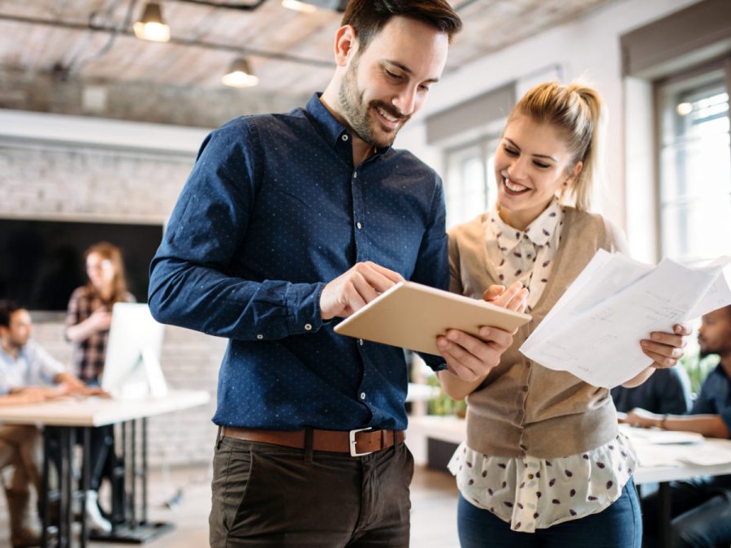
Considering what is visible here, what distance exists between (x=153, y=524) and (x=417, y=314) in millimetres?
4026

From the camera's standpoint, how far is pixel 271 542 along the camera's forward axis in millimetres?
1175

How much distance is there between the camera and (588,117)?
172cm

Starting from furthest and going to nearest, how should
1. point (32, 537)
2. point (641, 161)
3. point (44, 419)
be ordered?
point (641, 161) > point (32, 537) > point (44, 419)

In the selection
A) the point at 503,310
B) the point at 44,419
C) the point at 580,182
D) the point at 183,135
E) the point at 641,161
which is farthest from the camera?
the point at 183,135

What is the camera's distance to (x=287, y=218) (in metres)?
1.28

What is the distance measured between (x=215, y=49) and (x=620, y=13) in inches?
115

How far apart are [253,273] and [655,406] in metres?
3.06

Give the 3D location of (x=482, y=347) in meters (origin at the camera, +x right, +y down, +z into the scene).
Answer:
(0.18, 0.11, 1.22)

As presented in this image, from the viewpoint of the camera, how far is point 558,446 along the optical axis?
5.07ft

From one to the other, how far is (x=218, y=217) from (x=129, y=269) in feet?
18.8

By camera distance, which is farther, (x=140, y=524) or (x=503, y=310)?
(x=140, y=524)

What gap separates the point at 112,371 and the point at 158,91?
3.59 meters

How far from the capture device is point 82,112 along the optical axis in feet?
21.9

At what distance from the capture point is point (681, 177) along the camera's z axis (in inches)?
192

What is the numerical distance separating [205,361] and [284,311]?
5957 millimetres

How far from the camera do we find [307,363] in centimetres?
127

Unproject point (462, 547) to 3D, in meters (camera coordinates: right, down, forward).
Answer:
(0.20, 0.58, 1.68)

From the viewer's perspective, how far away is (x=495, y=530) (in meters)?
1.58

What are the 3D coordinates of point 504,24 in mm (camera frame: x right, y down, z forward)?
(943, -1691, 5389)

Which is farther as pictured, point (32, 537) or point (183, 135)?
point (183, 135)

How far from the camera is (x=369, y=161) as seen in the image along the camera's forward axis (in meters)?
1.42

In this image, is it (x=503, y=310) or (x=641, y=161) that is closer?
(x=503, y=310)
